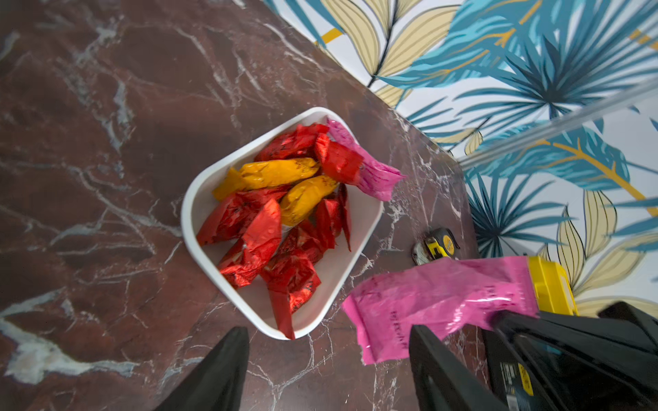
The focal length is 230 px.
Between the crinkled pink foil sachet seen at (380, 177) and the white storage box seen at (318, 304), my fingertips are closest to the white storage box.
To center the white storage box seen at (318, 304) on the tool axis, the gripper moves 0.9 cm to the left and 10.1 cm down.
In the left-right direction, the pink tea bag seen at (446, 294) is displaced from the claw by 7.7 cm to the right.
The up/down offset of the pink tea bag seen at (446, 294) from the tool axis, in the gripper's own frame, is 2.9 cm down.
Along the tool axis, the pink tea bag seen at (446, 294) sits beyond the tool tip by 4.7 cm.
